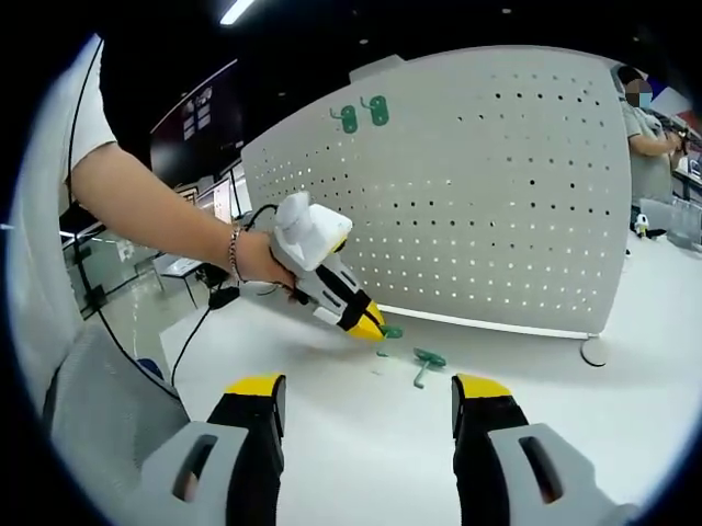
> Work out which of the spot at pixel (461, 293) and the spot at pixel (400, 140) is closer to the camera.
[1] the spot at pixel (400, 140)
[2] the spot at pixel (461, 293)
1
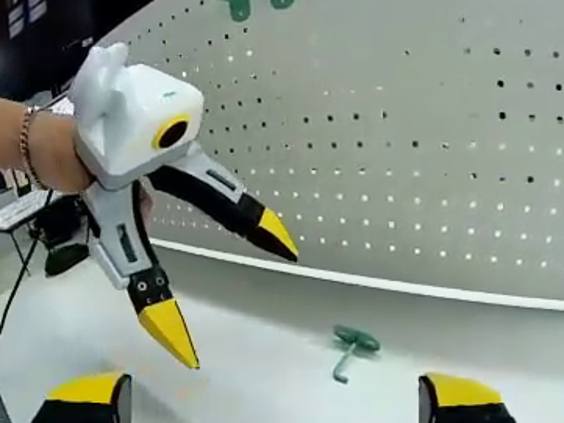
> Work out which of the spot at pixel (491, 77) and the spot at pixel (491, 314) is closer to the camera.
[1] the spot at pixel (491, 314)
[2] the spot at pixel (491, 77)
2
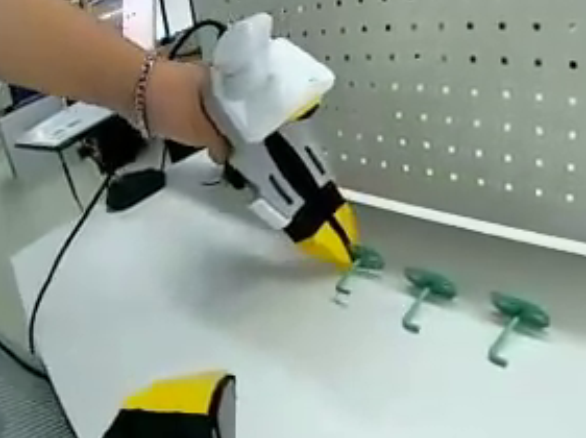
> Work out which of the spot at pixel (190, 295) and the spot at pixel (192, 361) is closer to the camera.
[1] the spot at pixel (192, 361)
[2] the spot at pixel (190, 295)
1
